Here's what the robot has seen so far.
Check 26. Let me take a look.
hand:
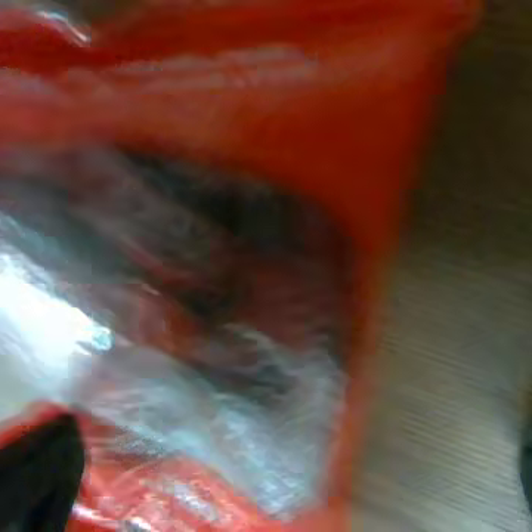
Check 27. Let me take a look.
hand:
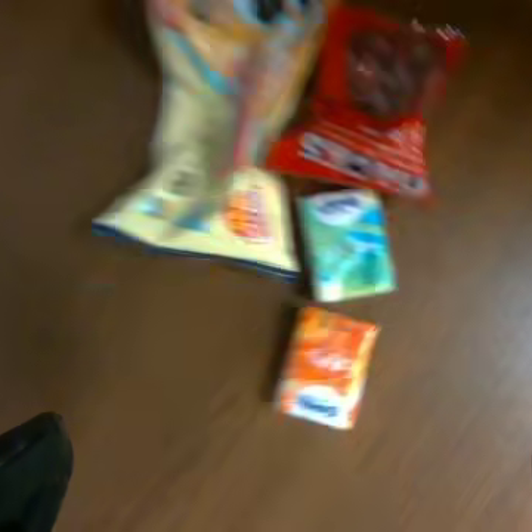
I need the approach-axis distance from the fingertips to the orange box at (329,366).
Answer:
Roughly 0.201 m.
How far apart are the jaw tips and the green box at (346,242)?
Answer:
Roughly 0.247 m.
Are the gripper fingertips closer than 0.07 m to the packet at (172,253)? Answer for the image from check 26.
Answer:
Yes.
